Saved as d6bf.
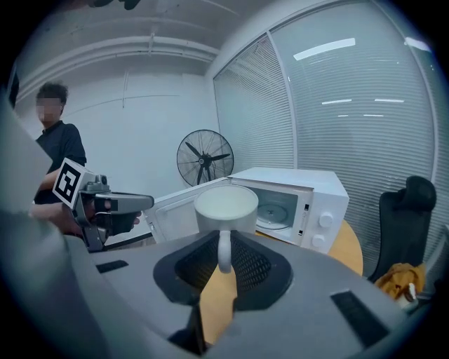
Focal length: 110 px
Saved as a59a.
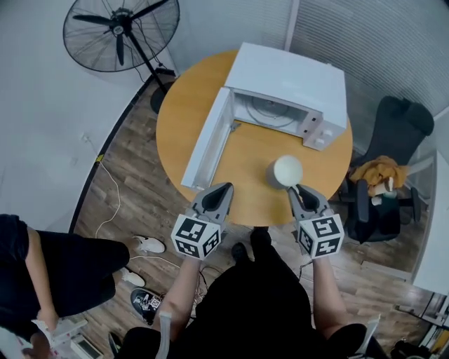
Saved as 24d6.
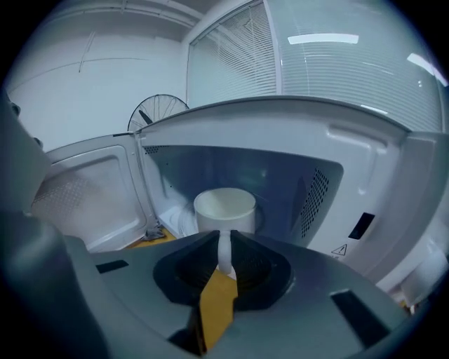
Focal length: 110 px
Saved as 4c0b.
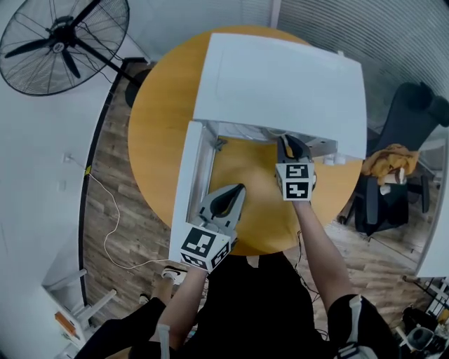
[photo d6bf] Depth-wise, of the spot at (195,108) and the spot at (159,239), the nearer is the spot at (159,239).
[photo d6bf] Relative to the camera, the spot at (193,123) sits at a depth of 1.54 metres.
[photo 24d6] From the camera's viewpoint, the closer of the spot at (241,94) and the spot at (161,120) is the spot at (161,120).
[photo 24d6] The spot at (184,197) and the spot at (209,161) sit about 0.17 metres from each other.
